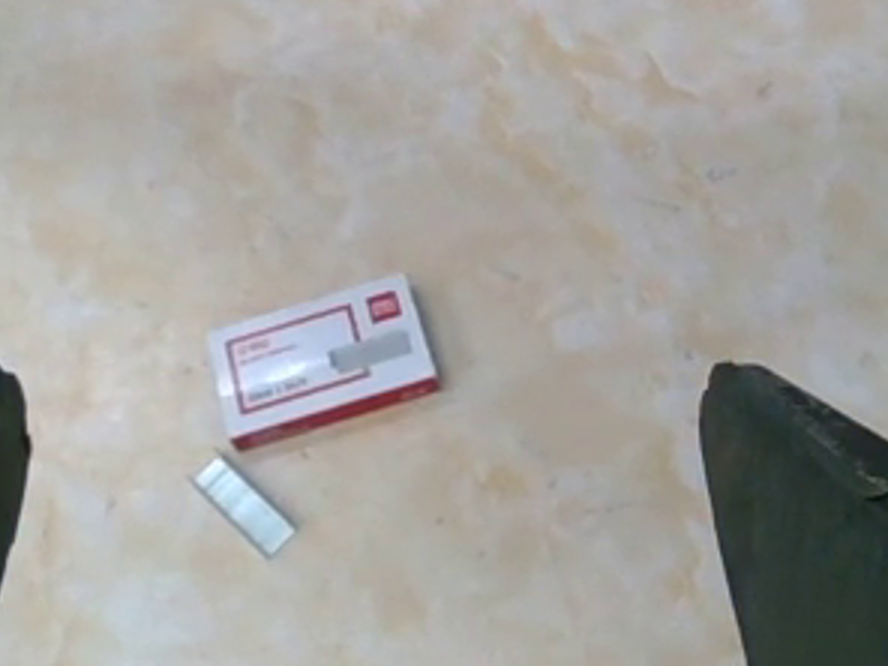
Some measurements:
In the real world, how wide is the small box at (325,358)? Give it in cm. Return JSON.
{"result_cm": 4.1}
Give an estimate of the overall length of the small box at (325,358). Give it in cm. Return JSON.
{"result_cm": 6.9}
Please tell me the depth of the small box at (325,358) as seen from the camera. Give it in cm. Return JSON.
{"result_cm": 41.6}
